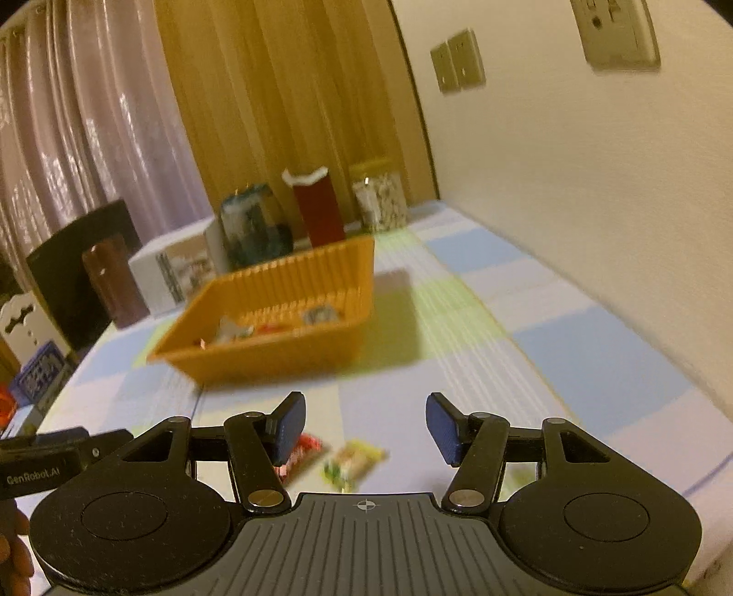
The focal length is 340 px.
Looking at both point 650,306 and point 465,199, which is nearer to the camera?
point 650,306

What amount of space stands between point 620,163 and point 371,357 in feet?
1.045

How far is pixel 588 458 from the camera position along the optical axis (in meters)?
0.068

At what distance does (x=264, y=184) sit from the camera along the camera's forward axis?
24.37 inches

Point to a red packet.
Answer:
(304, 451)

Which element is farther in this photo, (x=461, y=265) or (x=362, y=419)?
(x=461, y=265)

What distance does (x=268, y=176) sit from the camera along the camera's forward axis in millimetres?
692

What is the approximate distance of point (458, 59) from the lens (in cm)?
41.3

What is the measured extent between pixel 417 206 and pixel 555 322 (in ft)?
1.750

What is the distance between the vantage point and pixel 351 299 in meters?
0.475

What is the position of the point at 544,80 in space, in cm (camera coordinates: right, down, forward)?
(19.6, -25.9, 27.0)

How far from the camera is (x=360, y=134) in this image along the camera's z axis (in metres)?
0.678

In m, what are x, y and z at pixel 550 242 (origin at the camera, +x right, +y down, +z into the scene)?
(0.242, -0.097, 0.395)

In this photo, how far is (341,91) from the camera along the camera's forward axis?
62.4 cm

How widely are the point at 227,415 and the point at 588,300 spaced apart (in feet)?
1.369

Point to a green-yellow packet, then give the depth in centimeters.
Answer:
(355, 460), 24.0 centimeters

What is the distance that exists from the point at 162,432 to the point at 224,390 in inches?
12.58

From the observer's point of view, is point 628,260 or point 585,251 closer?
point 628,260

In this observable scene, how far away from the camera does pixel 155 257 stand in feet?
1.882
